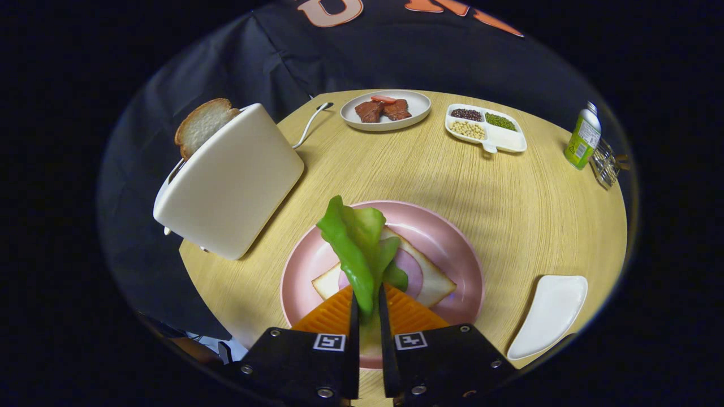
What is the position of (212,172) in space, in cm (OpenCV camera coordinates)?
(-17.6, -5.1, 15.2)

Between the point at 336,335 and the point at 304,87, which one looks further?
the point at 304,87

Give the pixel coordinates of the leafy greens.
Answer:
(357, 248)

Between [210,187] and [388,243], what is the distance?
0.695ft

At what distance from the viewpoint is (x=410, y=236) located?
194mm

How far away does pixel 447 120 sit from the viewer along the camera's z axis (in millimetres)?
290

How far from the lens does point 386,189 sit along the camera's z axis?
0.833 feet

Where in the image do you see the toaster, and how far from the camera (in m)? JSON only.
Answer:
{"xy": [232, 181], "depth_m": 0.181}

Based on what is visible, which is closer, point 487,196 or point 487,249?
point 487,249

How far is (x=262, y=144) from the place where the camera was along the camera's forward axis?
200 mm

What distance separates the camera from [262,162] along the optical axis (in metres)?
0.213

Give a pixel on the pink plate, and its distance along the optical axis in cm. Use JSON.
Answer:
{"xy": [447, 238], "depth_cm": 17.3}

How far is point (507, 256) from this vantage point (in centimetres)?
16.2

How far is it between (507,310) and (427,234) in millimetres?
140

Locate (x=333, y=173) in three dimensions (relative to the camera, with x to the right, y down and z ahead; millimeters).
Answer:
(-57, -71, 296)

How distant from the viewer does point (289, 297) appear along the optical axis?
16.7cm

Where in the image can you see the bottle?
[582,138]

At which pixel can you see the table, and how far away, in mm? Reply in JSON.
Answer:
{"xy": [452, 187], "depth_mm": 231}

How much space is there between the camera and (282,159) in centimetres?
24.2

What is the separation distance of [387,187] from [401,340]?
22.0 centimetres

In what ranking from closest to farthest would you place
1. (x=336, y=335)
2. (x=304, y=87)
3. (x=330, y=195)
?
(x=336, y=335) < (x=330, y=195) < (x=304, y=87)

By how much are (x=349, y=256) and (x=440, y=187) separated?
173mm
